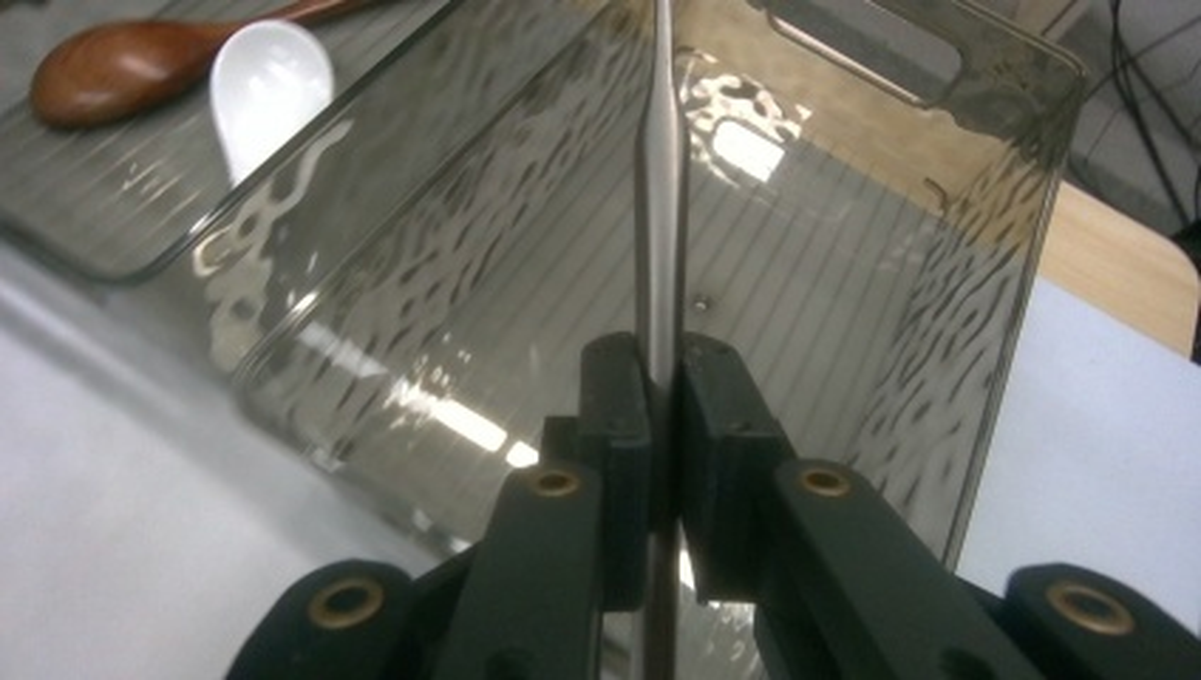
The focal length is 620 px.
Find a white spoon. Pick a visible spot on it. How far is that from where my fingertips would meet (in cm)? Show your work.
Where the fingertips would meet: at (648, 376), depth ≈ 11.2 cm
White spoon: at (273, 72), depth ≈ 22.9 cm
Forward = object depth − fingertip depth = 22.9 − 11.2 = 11.7 cm
Right of the fingertips ≈ -13.1 cm
Down from the fingertips ≈ -10.7 cm
Total distance = √(forward² + right² + down²) = √(11.7² + (-13.1)² + (-10.7)²) = 20.6 cm
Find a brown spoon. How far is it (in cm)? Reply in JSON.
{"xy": [123, 63], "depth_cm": 22.7}
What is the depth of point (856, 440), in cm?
22.8
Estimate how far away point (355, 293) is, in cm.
21.4
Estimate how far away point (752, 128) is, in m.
0.285
